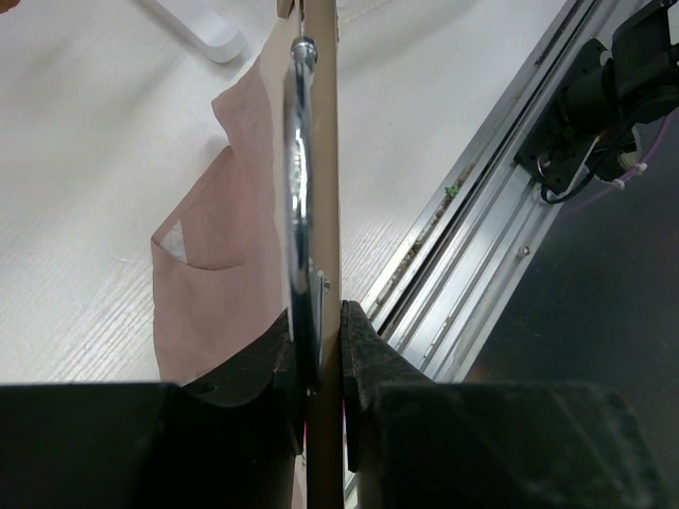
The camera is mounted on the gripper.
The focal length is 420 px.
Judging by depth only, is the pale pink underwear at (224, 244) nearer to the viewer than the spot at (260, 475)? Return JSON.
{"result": false}

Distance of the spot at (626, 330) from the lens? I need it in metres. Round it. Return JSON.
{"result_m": 0.48}

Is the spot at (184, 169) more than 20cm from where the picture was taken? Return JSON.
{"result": true}

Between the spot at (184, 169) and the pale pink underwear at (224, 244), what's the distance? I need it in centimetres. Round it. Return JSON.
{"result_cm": 7}

